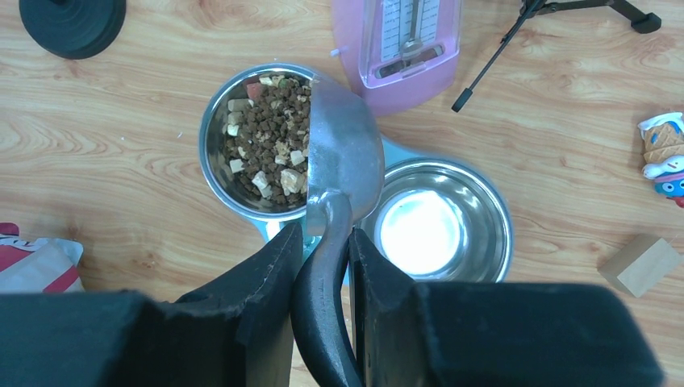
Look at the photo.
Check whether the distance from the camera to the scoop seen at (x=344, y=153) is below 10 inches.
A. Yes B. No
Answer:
A.
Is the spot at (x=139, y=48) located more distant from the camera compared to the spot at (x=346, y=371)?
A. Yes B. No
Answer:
A.
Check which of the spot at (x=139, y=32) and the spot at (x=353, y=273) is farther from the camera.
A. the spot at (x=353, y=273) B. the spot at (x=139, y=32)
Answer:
B.
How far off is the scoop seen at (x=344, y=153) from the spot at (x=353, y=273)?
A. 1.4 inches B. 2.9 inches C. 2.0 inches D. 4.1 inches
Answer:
B.
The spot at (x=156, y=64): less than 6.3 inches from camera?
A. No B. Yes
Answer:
A.
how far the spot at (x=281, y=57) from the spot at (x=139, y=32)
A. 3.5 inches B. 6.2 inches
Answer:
B.
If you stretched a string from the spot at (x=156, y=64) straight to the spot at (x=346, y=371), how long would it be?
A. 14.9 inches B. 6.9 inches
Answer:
A.
